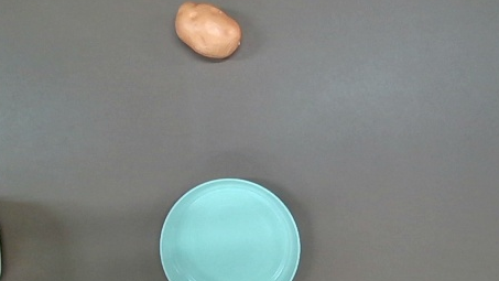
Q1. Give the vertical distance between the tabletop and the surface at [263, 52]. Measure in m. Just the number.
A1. 0.000

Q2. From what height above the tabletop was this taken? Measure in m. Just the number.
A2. 0.620

